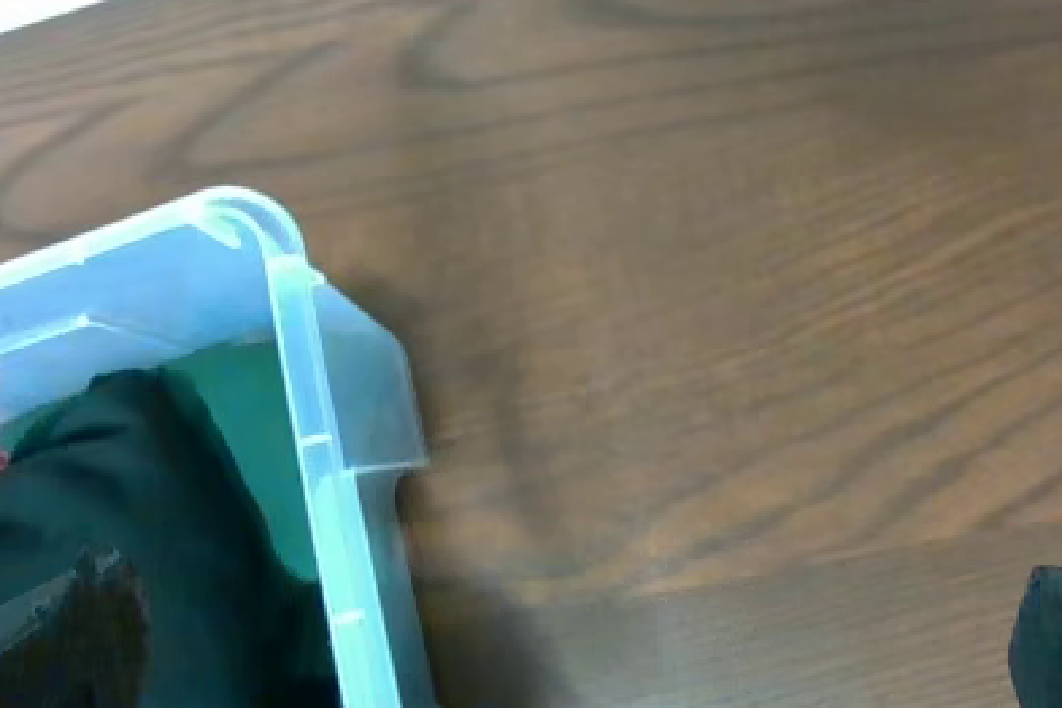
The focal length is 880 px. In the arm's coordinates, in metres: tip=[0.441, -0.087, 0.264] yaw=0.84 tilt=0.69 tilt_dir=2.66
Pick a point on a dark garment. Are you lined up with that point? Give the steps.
Dark garment: at (120, 482)
Spot straight below the gripper: (714, 557)
Offset right in the image ≈ -0.217 m
Offset up in the image ≈ 0.027 m
Image right, in the arm's axes = (cos(yaw), sin(yaw)) = (cos(0.84), sin(0.84)) = (0.667, 0.745)
Image up, in the arm's axes = (-sin(yaw), cos(yaw)) = (-0.745, 0.667)
Move = offset right · image right + offset up · image up = -0.217 · (0.667, 0.745) + 0.027 · (-0.745, 0.667) = (-0.165, -0.144) m
Target = tip + move = (0.441, -0.087) + (-0.165, -0.144) = (0.276, -0.231) m
Length of the move = √((-0.165)² + (-0.144)²) = 0.219 m
Lined up (within 0.02 m)? 0.219 ≥ 0.02, so no
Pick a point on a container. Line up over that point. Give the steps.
Container: at (193, 276)
Spot straight below the gripper: (714, 557)
Offset right in the image ≈ -0.182 m
Offset up in the image ≈ 0.100 m
Image right, in the arm's axes = (cos(yaw), sin(yaw)) = (cos(0.84), sin(0.84)) = (0.667, 0.745)
Image up, in the arm's axes = (-sin(yaw), cos(yaw)) = (-0.745, 0.667)
Move = offset right · image right + offset up · image up = -0.182 · (0.667, 0.745) + 0.100 · (-0.745, 0.667) = (-0.196, -0.069) m
Target = tip + move = (0.441, -0.087) + (-0.196, -0.069) = (0.245, -0.156) m
Length of the move = √((-0.196)² + (-0.069)²) = 0.208 m
Lined up before the move (within 0.02 m)? 0.208 ≥ 0.02, so no
